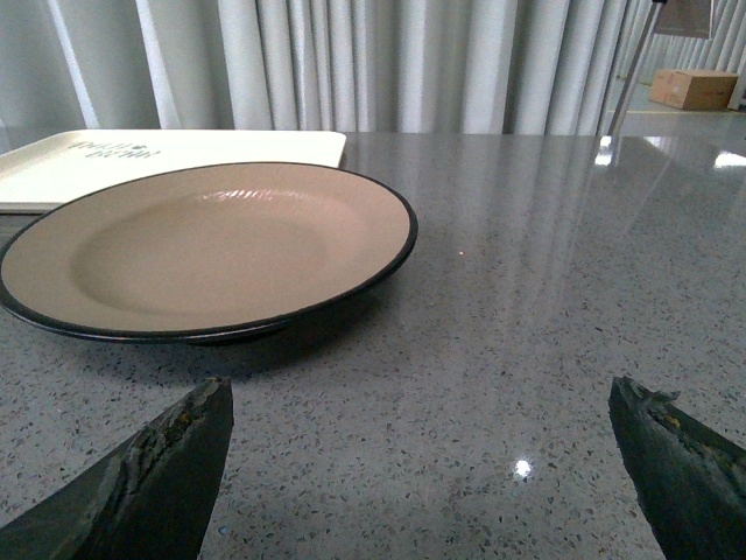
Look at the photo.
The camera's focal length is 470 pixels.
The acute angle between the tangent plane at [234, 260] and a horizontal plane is 5 degrees.
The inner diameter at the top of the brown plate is 0.200 m.
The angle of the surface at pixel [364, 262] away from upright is 63 degrees.
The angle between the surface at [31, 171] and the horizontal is 2 degrees.
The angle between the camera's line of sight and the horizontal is 30 degrees.
